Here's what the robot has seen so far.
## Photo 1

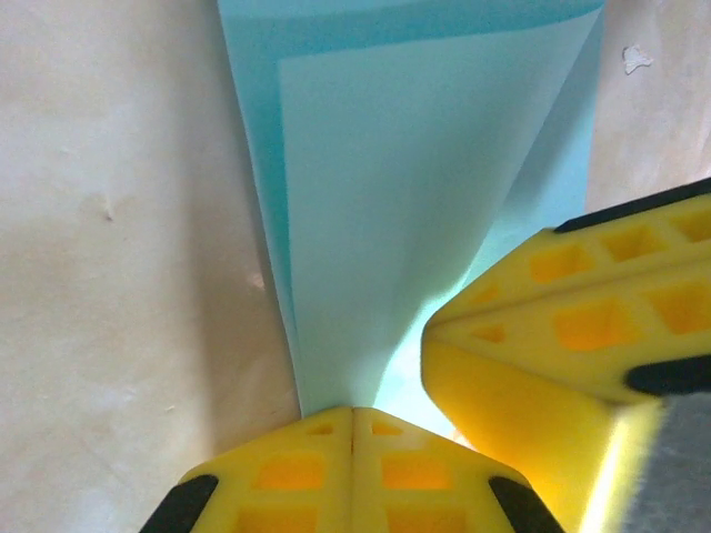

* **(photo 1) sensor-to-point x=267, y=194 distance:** 7 centimetres.
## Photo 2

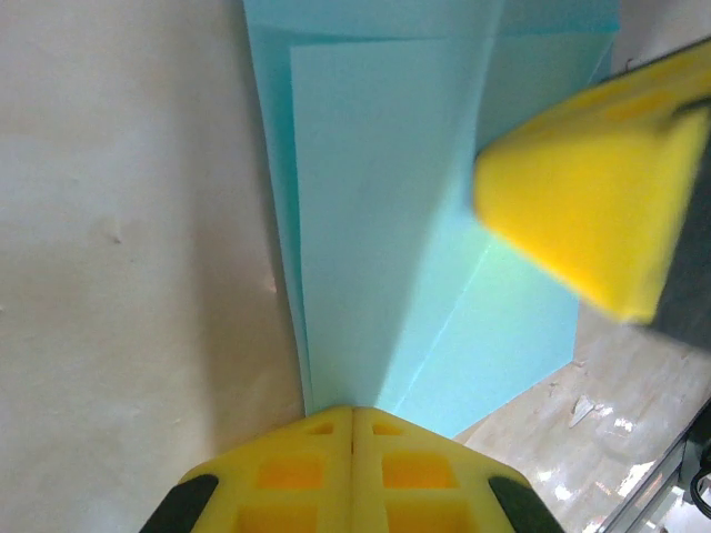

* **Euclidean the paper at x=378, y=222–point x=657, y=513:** 31 centimetres.
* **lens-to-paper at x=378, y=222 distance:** 8 centimetres.
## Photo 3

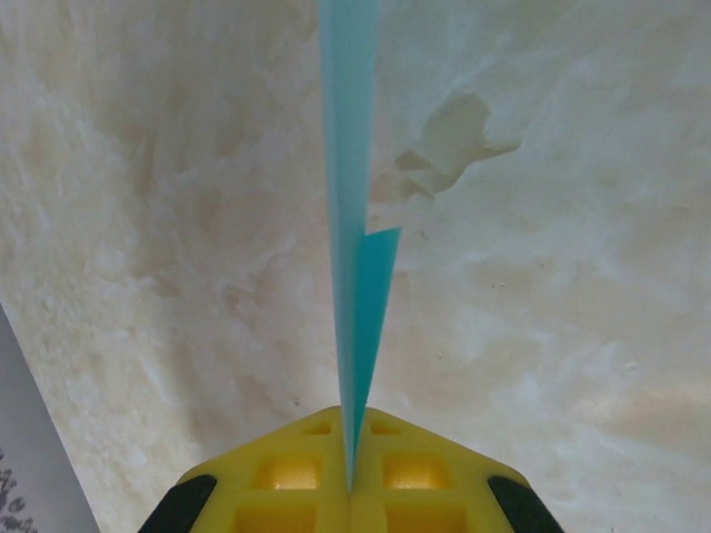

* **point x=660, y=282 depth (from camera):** 13 centimetres.
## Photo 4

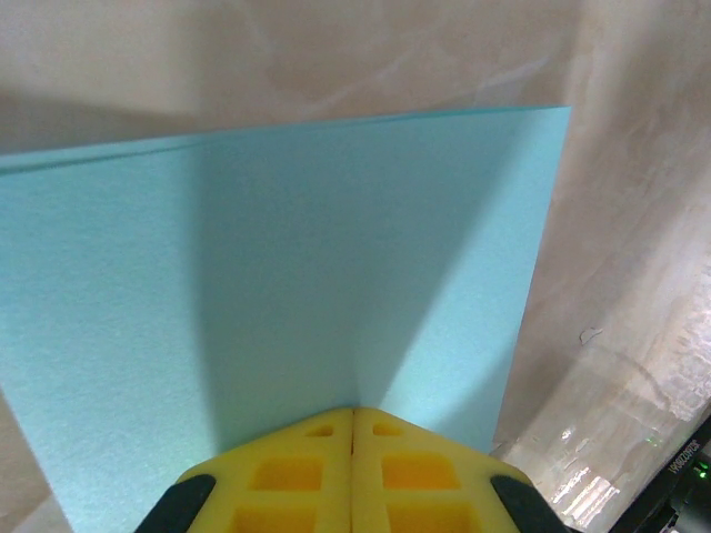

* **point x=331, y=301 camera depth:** 8 centimetres.
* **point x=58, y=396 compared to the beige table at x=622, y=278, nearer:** Point x=58, y=396.
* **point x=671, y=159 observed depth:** 14 centimetres.
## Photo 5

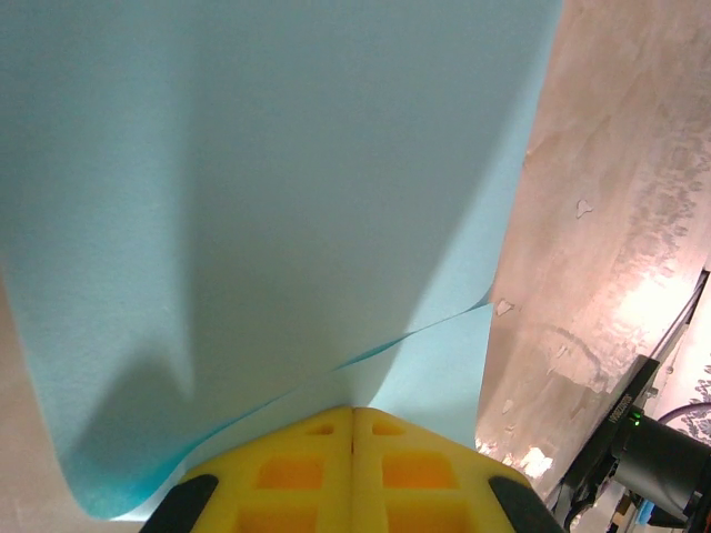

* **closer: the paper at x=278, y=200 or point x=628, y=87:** The paper at x=278, y=200.
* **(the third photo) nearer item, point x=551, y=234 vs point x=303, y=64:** Point x=551, y=234.
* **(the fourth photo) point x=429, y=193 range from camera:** 8 centimetres.
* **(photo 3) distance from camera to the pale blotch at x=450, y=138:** 16 centimetres.
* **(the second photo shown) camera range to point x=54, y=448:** 6 centimetres.
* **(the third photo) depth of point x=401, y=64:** 16 centimetres.
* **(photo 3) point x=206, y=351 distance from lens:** 28 centimetres.
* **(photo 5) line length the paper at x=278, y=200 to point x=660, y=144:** 21 centimetres.
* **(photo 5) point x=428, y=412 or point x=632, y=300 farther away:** Point x=632, y=300.
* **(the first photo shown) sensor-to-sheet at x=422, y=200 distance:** 9 centimetres.
